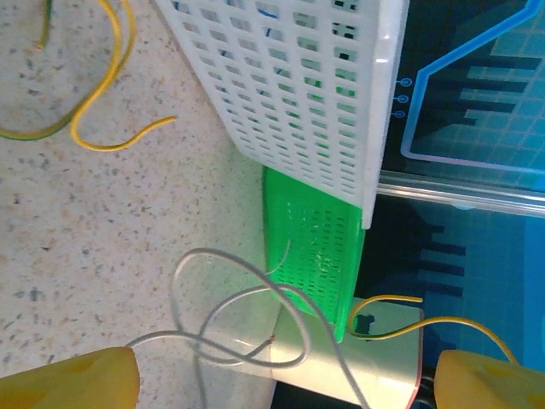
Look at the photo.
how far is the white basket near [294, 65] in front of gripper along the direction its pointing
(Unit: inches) approximately 3.7in
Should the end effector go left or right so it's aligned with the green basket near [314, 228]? right
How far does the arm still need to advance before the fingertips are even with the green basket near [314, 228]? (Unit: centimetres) approximately 25.5cm
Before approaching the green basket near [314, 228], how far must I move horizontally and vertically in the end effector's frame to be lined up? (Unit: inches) right 1.0in, then down 3.6in
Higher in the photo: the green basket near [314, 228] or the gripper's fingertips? the green basket near [314, 228]
